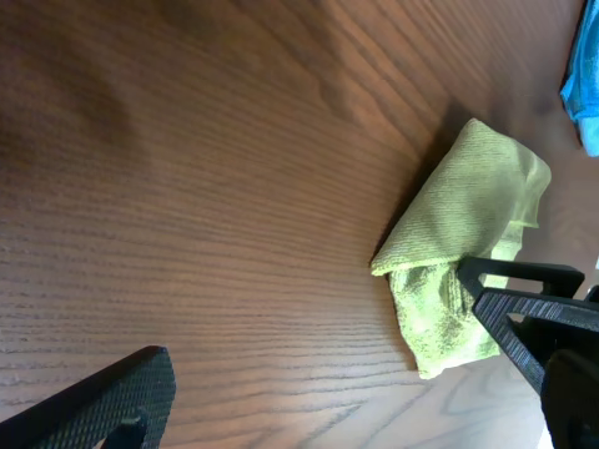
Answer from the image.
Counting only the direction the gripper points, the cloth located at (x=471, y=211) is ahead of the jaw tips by 18.6 cm.
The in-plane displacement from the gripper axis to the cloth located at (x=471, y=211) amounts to 8.1 cm right and 4.3 cm down.
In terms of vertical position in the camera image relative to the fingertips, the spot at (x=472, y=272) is further up.
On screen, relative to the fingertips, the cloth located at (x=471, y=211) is higher.
